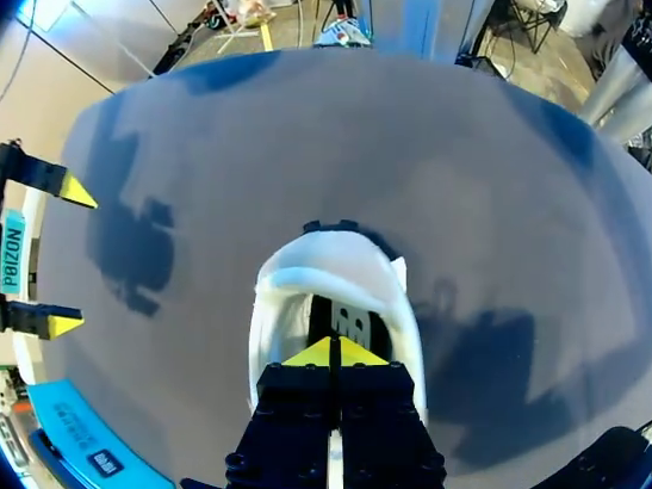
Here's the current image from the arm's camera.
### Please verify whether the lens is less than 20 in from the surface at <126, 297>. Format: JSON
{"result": true}

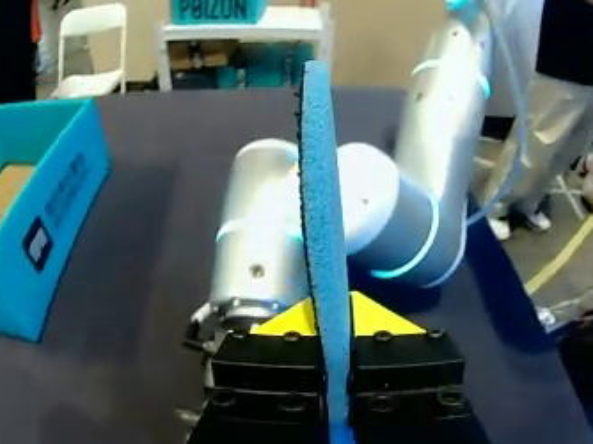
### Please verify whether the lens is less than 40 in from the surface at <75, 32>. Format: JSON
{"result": false}

